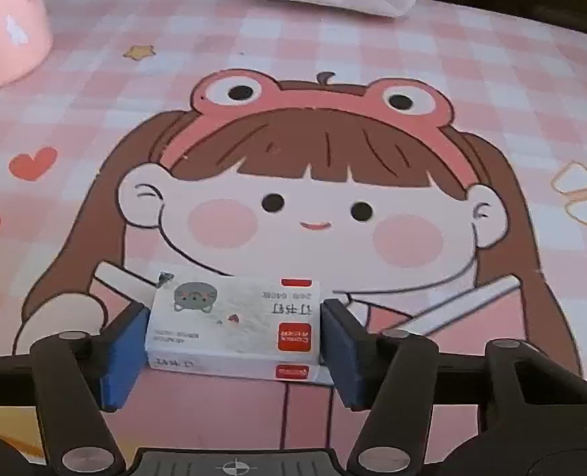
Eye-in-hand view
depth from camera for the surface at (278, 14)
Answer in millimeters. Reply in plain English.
Relative to the camera, the surface at (278, 14) sits at a depth of 318 millimeters.
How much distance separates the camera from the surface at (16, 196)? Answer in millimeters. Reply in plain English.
From where the picture was taken, the surface at (16, 196) is about 200 millimeters away.
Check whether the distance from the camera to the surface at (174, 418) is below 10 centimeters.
nope
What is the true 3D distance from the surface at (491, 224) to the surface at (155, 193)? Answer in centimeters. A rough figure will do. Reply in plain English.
The estimated distance from the surface at (155, 193) to the surface at (491, 224) is 14 centimeters.
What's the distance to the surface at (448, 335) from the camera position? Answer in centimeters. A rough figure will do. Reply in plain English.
Seen from the camera, the surface at (448, 335) lies at a depth of 17 centimeters.
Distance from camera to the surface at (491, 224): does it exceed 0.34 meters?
nope
